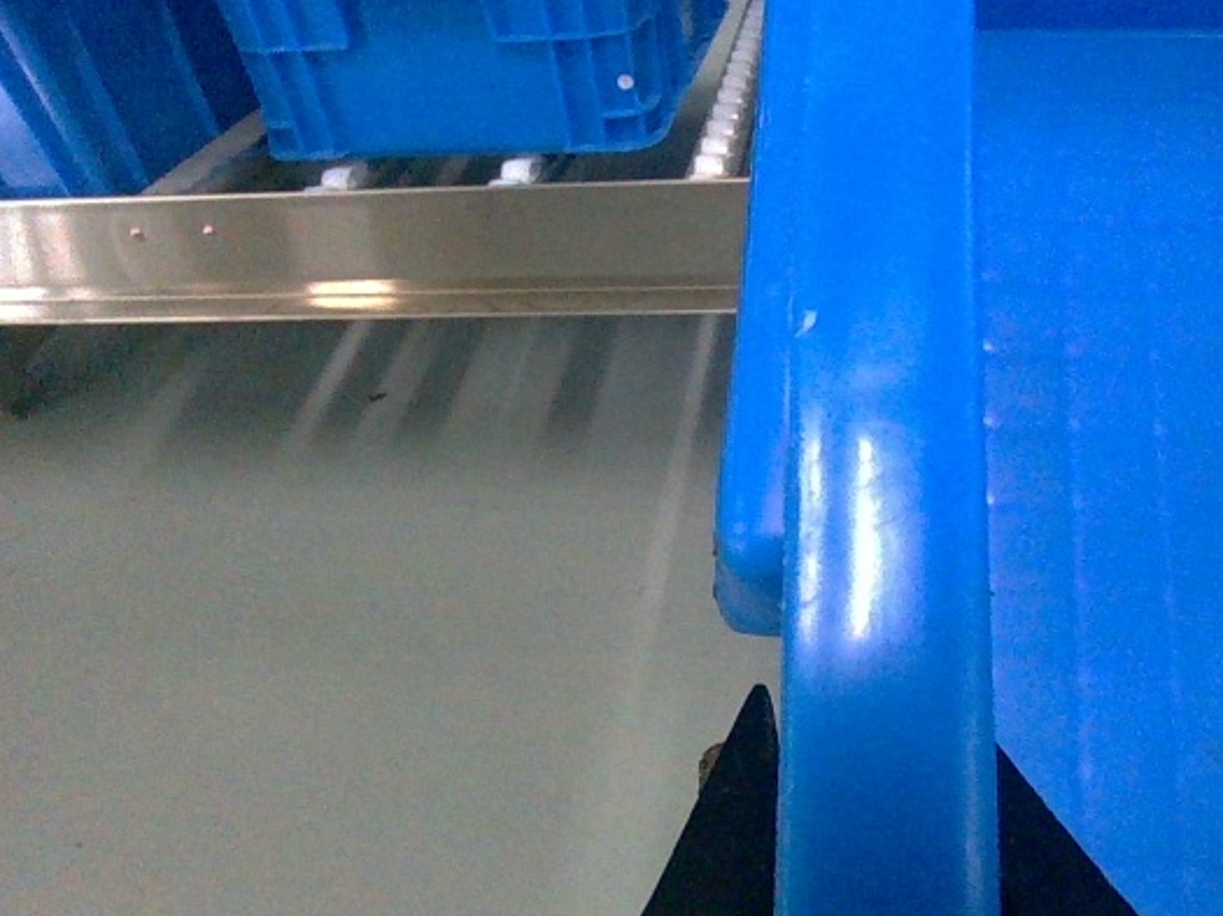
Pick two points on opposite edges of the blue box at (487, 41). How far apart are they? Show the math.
Actual span ~ 37.8 cm
Opposite edges: (238, 41), (707, 41)
Apparent span = 707 - 238 = 469 px
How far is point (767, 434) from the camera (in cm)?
8.4
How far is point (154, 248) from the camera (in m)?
0.724
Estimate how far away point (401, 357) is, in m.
1.138
